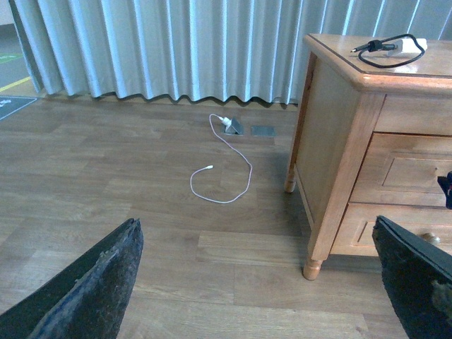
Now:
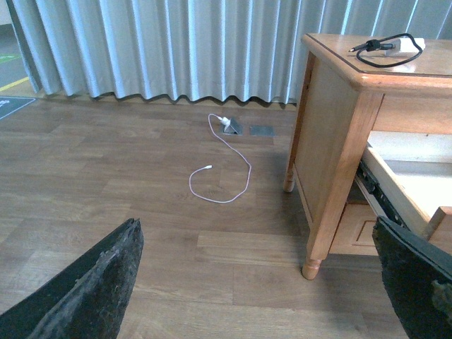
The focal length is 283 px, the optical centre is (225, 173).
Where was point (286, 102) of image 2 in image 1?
[287, 103]
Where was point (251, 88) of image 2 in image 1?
[252, 89]
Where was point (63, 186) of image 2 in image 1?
[64, 185]
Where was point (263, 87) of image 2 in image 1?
[264, 88]
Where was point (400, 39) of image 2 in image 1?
[402, 40]
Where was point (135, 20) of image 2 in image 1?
[137, 20]
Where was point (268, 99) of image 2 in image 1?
[269, 100]
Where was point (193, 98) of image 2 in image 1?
[194, 98]
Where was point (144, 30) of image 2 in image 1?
[145, 30]
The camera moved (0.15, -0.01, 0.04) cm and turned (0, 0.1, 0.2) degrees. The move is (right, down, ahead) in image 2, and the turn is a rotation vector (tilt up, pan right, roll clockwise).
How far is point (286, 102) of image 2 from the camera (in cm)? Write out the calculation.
Match in image 1: (287, 103)
Lens distortion: small
Corrected for the turn = (287, 103) rotated by (0, -0.1, -0.2) degrees = (286, 103)
Disparity in y = 103 - 102 = 1 px, too small to triangulate
Depth: about 173.9 cm
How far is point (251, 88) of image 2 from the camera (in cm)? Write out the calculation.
Match in image 1: (252, 89)
Lens distortion: small
Corrected for the turn = (252, 89) rotated by (0, -0.1, -0.2) degrees = (251, 89)
Disparity in y = 89 - 88 = 1 px, too small to triangulate
Depth: about 173.9 cm
